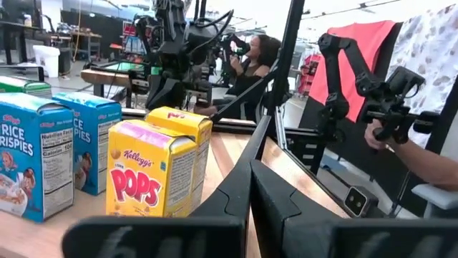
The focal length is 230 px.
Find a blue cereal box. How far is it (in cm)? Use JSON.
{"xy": [36, 122], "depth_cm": 22.2}
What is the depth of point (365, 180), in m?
2.746
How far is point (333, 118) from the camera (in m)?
0.817
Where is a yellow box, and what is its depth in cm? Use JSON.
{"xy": [152, 157], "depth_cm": 20.0}
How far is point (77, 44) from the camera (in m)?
4.268
